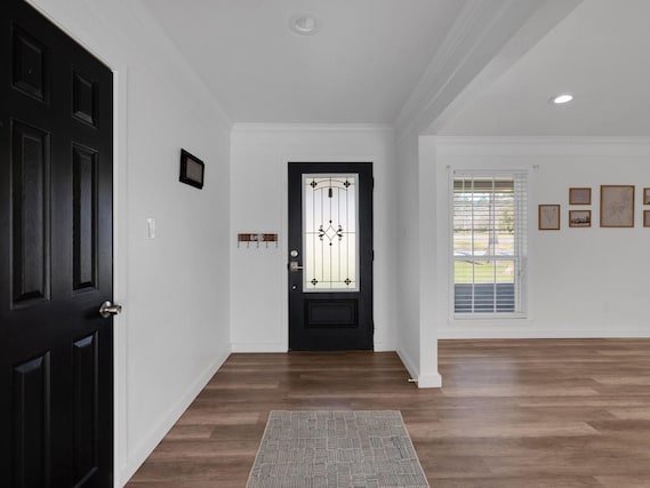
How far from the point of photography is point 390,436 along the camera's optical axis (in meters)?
2.30

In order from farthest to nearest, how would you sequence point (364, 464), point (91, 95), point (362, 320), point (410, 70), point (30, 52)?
point (362, 320) > point (410, 70) > point (364, 464) > point (91, 95) > point (30, 52)

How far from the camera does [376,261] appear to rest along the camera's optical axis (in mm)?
4011

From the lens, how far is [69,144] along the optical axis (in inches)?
57.0

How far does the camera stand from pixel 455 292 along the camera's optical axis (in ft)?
14.9

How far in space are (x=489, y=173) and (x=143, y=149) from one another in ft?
12.9

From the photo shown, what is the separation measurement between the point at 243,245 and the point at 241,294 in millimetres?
547

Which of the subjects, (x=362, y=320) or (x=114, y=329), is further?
(x=362, y=320)

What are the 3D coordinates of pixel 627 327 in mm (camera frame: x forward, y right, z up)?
(4466, 3767, -1039)

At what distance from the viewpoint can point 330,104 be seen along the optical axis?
3.32 metres

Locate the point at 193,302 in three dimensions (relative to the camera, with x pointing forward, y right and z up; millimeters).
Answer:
(2870, -1040, -462)

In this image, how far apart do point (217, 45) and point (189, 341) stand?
2096 mm

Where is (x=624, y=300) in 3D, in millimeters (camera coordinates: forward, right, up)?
(4466, 3724, -698)

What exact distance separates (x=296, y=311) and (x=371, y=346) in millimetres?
928

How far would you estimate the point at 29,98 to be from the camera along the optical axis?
1.25 m

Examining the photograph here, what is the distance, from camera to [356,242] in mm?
4013

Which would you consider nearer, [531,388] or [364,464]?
[364,464]

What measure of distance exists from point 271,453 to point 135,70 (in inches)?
90.5

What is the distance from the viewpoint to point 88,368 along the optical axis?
1590 millimetres

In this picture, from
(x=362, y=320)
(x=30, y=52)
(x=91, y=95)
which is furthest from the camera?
(x=362, y=320)

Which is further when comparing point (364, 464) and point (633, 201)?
point (633, 201)

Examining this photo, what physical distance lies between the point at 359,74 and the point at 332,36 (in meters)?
0.57

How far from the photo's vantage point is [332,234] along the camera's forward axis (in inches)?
158
